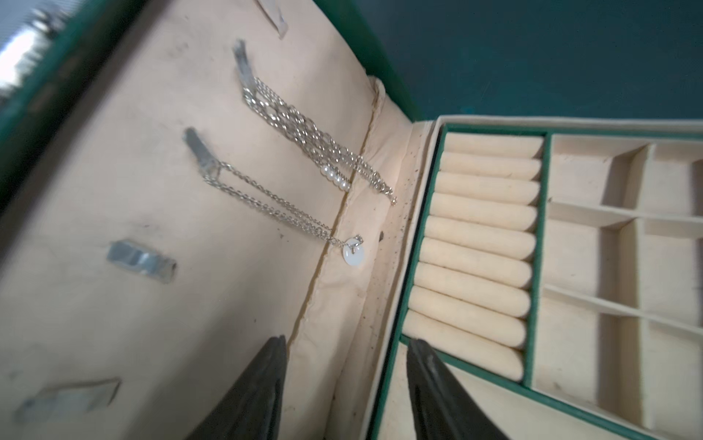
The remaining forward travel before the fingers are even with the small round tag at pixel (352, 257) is 74 millimeters.
